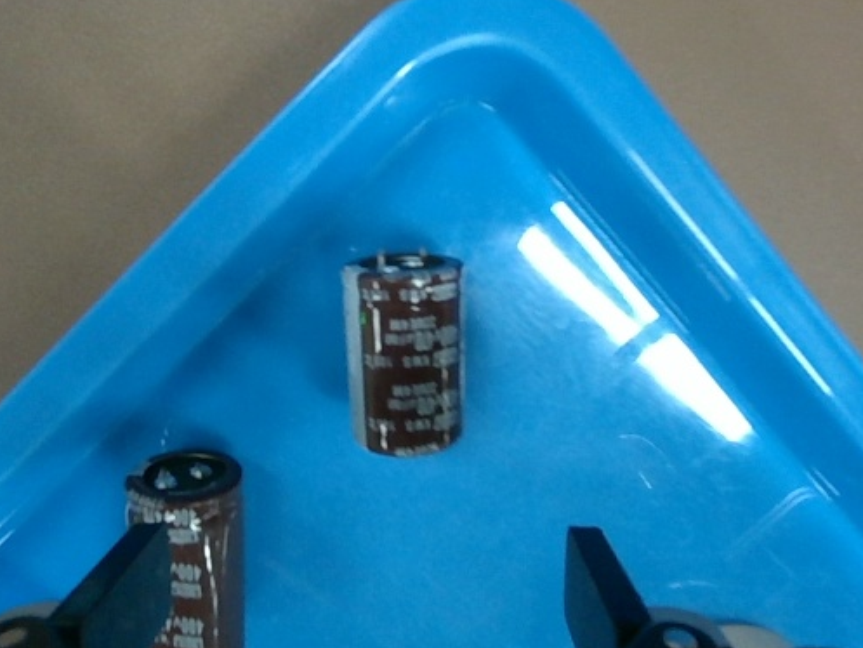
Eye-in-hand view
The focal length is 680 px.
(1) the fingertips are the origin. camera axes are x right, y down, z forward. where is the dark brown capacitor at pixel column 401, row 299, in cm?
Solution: (0.8, -6.4, -0.9)
